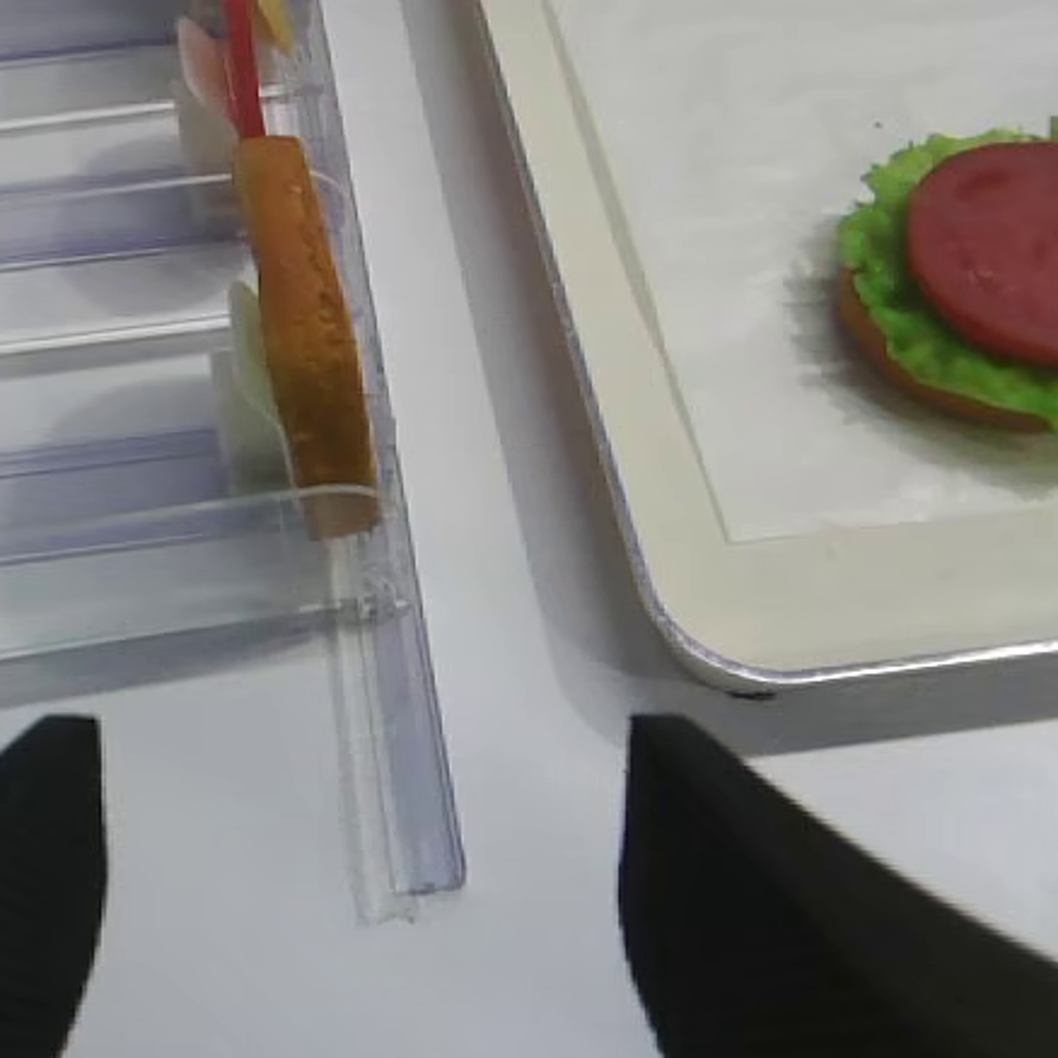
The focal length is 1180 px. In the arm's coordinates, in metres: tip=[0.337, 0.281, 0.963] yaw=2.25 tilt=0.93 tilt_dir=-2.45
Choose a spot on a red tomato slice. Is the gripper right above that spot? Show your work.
Red tomato slice: pixel (1020, 228)
Spot straight below the gripper: (380, 1042)
Offset right in the image ≈ 0.186 m
Offset up in the image ≈ 0.206 m
Image right, in the arm's axes = (cos(yaw), sin(yaw)) = (cos(2.25), sin(2.25)) = (-0.628, 0.778)
Image up, in the arm's axes = (-sin(yaw), cos(yaw)) = (-0.778, -0.628)
Move = offset right × image right + offset up × image up = 0.186 × (-0.628, 0.778) + 0.206 × (-0.778, -0.628) = (-0.277, 0.015) m
Target = tip + move = (0.337, 0.281) + (-0.277, 0.015) = (0.060, 0.296) m
Length of the move = √((-0.277)² + 0.015²) = 0.277 m
Lined up (within 0.02 m)? 0.277 ≥ 0.02, so no
